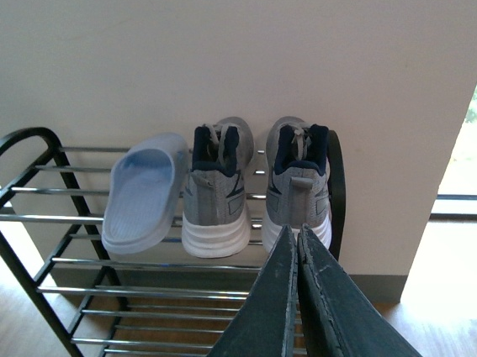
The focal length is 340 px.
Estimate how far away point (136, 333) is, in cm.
83.3
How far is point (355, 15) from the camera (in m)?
0.491
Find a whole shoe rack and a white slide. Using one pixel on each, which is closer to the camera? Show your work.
Whole shoe rack: pixel (109, 294), depth ≈ 61.2 cm
White slide: pixel (146, 176), depth ≈ 48.9 cm
Comparison: 48.9 < 61.2
Closer to the camera: white slide
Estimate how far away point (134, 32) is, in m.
0.515
